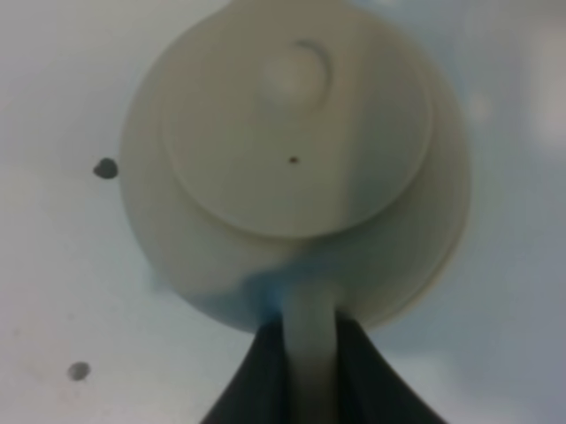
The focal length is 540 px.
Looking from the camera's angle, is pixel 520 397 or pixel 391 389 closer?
pixel 391 389

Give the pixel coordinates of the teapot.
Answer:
(292,159)

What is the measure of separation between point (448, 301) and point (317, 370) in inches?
4.46

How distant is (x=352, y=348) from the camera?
10.2cm

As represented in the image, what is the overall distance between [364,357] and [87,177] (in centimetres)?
13.8

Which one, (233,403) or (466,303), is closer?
(233,403)

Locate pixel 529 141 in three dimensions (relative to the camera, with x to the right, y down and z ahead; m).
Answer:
(0.092, -0.027, 0.206)

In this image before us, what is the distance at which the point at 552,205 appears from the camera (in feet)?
0.669

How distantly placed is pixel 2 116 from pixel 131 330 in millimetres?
92

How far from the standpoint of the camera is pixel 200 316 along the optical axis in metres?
0.196

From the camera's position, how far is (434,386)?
197 millimetres

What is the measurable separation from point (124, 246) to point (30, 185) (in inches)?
1.60

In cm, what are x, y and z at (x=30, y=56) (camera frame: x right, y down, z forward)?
(-9.4, -5.8, 20.1)

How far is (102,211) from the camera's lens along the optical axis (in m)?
0.197

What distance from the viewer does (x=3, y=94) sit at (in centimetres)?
19.9

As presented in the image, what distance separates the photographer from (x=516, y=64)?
208 mm

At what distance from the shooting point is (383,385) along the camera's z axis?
3.48 inches

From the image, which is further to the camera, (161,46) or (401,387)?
(161,46)
